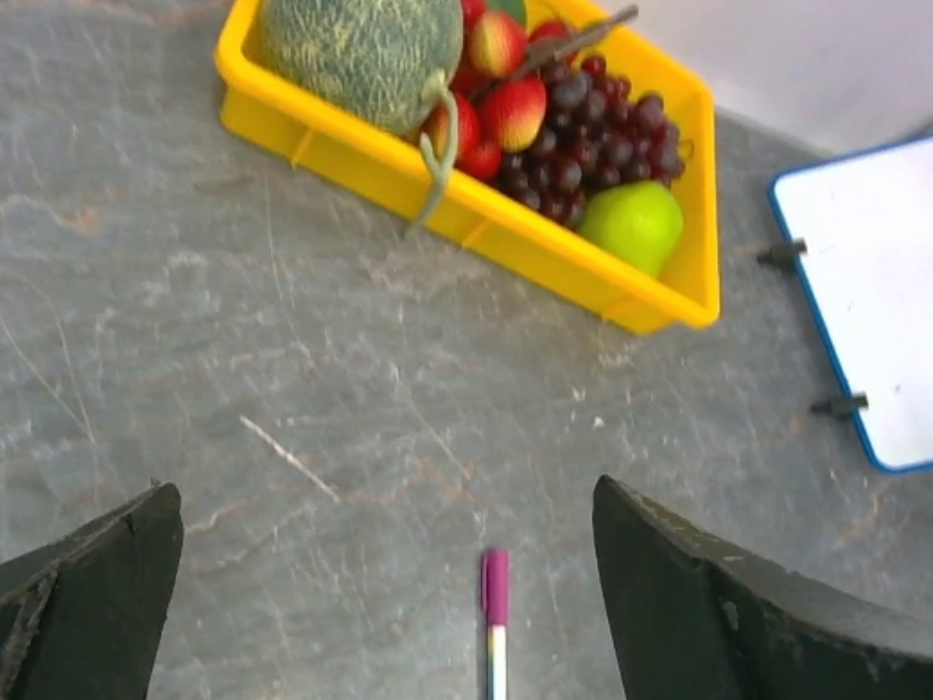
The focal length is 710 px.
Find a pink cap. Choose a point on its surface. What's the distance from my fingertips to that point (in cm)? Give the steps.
Where the fingertips would meet: pixel (384, 499), depth ≈ 14.9 cm
Pink cap: pixel (497, 562), depth ≈ 41.1 cm
Forward = object depth - fingertip depth = 41.1 - 14.9 = 26.2 cm
Right of the fingertips ≈ 6.2 cm
Down from the fingertips ≈ 7.1 cm
Total distance = sqrt(forward^2 + right^2 + down^2) = sqrt(26.2^2 + 6.2^2 + 7.1^2) = 27.8 cm
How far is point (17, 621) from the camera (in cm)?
8.5
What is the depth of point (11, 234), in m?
0.350
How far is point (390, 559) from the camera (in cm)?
39.0
